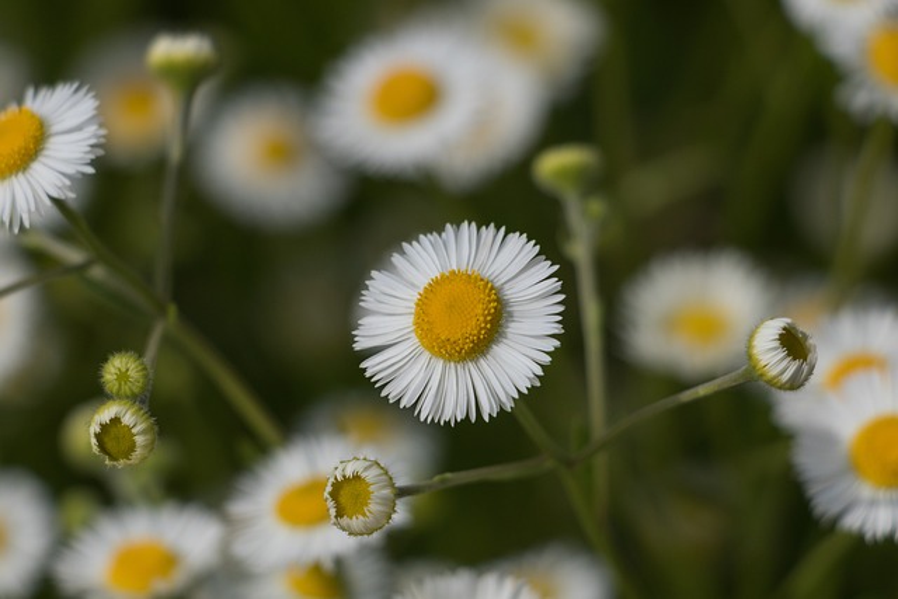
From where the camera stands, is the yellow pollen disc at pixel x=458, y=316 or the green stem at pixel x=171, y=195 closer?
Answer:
yellow pollen disc
